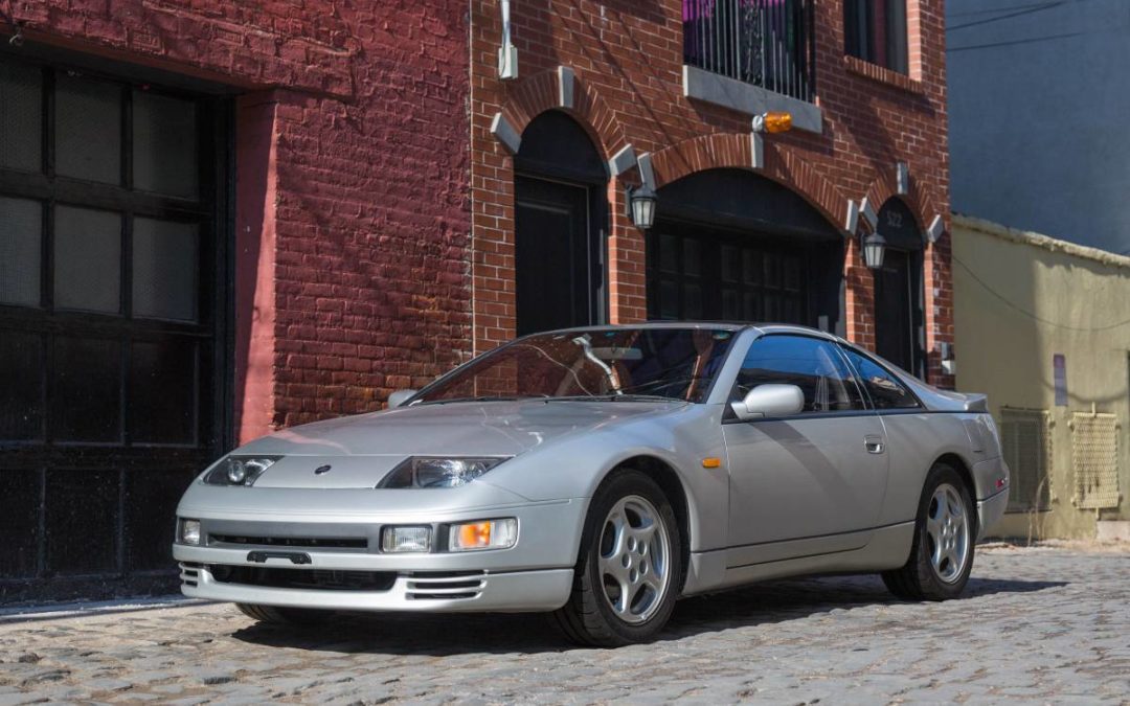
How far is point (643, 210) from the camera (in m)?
12.656
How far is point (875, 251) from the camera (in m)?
15.688
